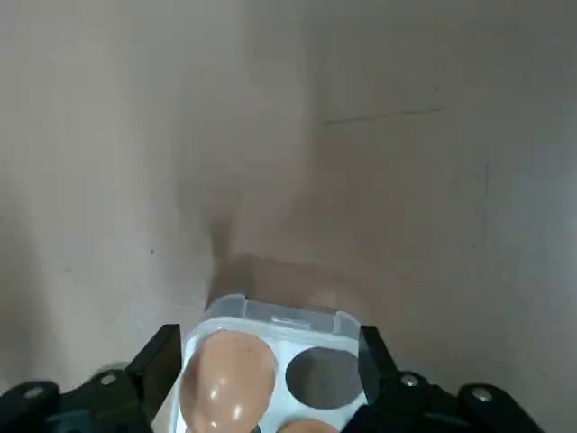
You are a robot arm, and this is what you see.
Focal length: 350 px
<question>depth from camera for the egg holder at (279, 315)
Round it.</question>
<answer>19 cm</answer>
